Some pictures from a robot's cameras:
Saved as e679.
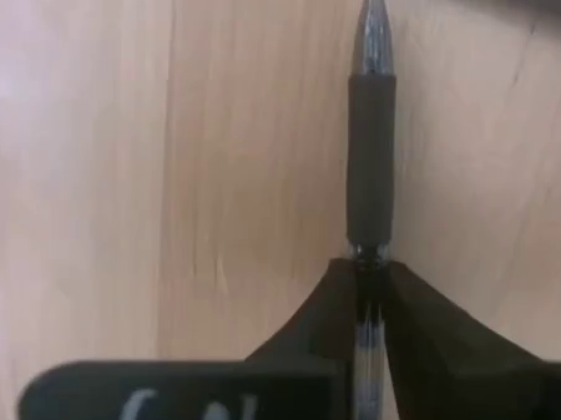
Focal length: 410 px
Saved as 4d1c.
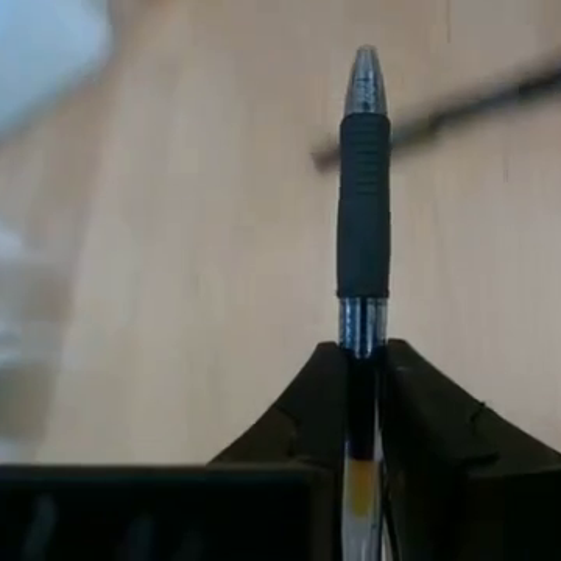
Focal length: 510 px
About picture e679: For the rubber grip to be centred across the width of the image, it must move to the left.
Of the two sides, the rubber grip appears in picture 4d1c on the right.
